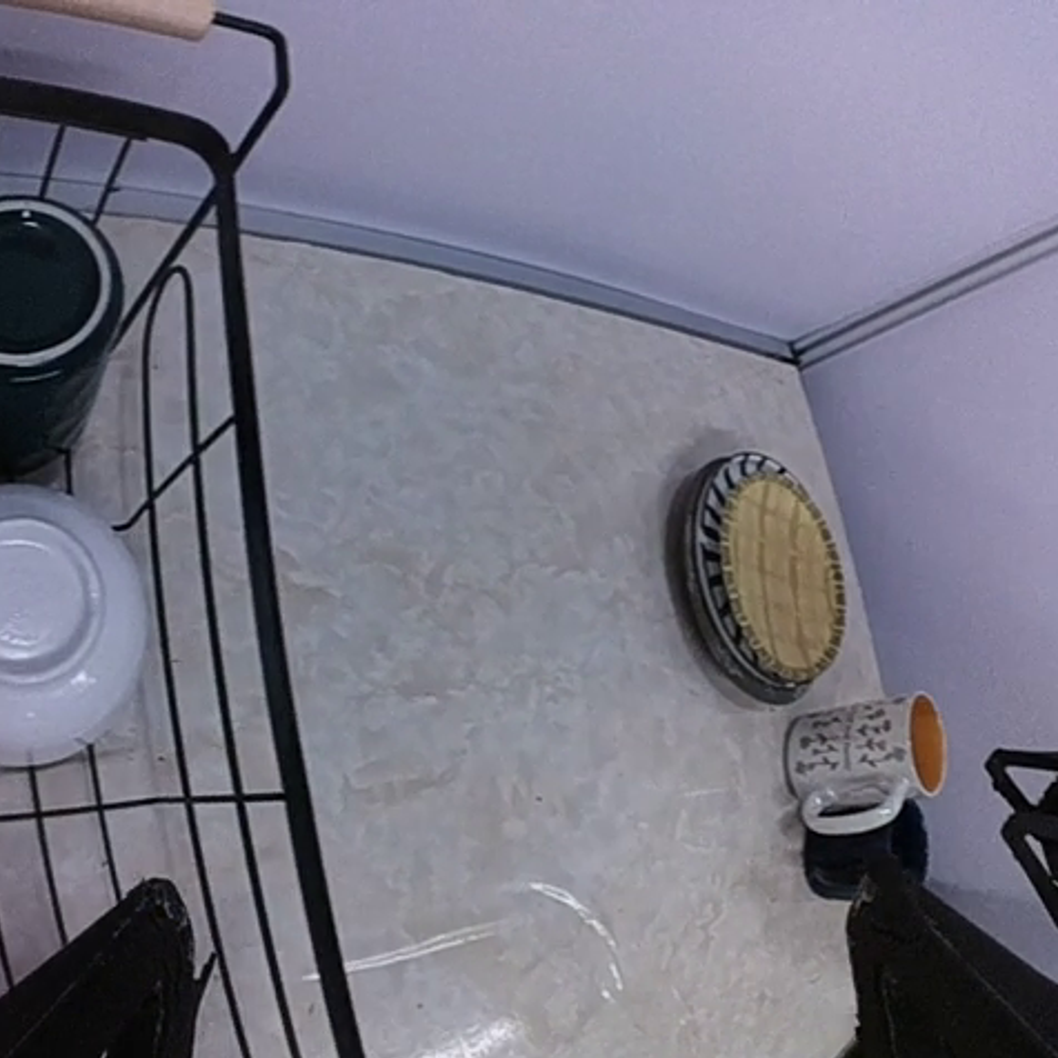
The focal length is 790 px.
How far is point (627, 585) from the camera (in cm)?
55.3
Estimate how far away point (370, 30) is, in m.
0.332
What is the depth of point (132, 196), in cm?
39.6
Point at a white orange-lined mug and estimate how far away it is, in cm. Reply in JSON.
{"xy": [859, 756], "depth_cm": 56.8}
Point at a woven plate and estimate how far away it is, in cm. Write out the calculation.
Position in the image: (781, 561)
Endpoints: (762, 472), (804, 681)
Apparent span = √((804 - 762)² + (681 - 472)²) = 213 px
Actual span ≈ 17.9 cm
Depth = focal length · actual span / apparent span = 790 · 17.9 / 213 = 66.4 cm
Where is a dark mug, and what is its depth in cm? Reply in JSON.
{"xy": [10, 294], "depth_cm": 22.4}
